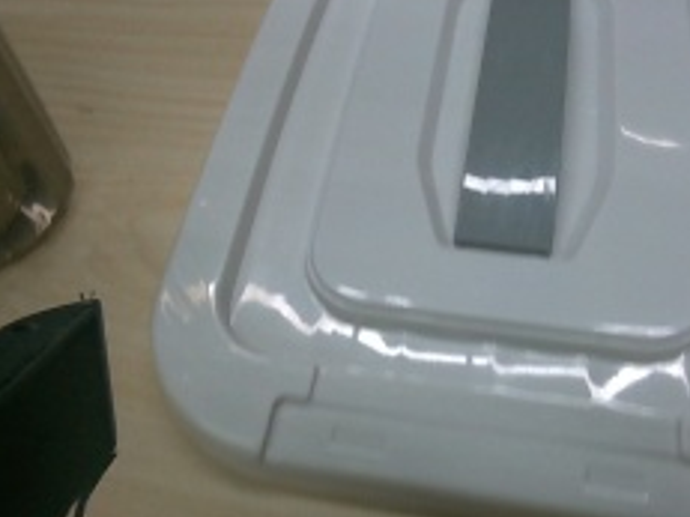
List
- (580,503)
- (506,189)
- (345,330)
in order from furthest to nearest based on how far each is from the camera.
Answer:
(506,189), (345,330), (580,503)

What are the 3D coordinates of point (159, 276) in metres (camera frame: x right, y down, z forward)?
(-0.051, 0.005, 0.181)

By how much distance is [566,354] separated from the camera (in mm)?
149

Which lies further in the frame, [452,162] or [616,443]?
[452,162]

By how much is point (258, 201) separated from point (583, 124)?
9.9 cm

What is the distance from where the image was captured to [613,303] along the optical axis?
151 millimetres

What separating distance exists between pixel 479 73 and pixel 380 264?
0.08 meters

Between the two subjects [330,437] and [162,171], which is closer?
[330,437]

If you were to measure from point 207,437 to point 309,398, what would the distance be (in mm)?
24

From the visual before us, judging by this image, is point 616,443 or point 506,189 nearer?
point 616,443

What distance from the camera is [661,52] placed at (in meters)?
0.20

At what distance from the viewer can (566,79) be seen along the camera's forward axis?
20.4 cm

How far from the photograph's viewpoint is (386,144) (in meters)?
0.19

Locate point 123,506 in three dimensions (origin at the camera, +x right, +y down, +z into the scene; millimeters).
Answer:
(-50, 57, 148)

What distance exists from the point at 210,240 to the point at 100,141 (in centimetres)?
6.7

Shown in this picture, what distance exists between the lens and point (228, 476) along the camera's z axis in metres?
0.15

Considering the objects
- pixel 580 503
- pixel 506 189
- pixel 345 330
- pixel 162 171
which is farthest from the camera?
pixel 162 171

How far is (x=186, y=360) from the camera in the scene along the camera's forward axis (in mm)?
152

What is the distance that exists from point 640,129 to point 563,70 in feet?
0.11

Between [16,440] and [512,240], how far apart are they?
0.438ft

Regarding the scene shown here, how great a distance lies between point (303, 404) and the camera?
0.477ft

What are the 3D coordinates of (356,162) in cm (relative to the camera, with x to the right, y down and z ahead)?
(0.4, -2.8, 18.9)

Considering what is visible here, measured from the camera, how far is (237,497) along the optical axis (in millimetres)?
146
